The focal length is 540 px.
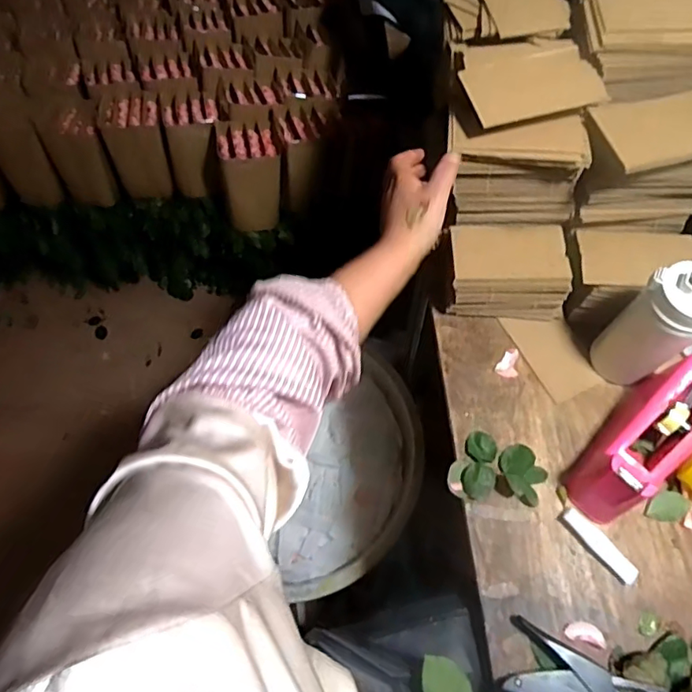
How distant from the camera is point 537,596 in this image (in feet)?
1.960

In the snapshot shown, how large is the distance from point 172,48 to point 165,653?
152.4 centimetres

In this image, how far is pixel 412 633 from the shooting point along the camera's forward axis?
23.81 inches

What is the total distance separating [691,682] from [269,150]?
1139mm

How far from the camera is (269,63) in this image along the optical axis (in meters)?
1.341

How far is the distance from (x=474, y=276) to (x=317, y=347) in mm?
293

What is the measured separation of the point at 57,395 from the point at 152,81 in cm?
105.8

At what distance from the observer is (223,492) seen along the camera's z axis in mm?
286

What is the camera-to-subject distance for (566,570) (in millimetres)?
607

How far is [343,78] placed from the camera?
1315mm

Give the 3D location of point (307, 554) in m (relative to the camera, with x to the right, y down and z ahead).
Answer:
(-0.073, 0.396, 1.065)

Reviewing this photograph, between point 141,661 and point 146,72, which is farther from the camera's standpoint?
point 146,72

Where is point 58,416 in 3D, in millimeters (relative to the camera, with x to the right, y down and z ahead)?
(-948, 231, 1803)

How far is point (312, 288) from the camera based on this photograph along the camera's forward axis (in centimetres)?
45.9

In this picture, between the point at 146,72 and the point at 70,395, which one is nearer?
the point at 146,72

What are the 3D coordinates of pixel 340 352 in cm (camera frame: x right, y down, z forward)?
(-0.4, 0.5, 45.1)

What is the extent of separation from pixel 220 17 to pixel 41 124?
0.554 metres

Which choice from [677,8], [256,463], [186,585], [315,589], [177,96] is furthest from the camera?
[177,96]

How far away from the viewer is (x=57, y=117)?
1.244 meters

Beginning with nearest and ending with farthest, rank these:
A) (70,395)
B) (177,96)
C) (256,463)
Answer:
1. (256,463)
2. (177,96)
3. (70,395)

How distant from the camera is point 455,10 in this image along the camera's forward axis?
616 mm

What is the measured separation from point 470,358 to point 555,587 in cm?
26.9

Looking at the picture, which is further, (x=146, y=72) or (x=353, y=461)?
(x=146, y=72)
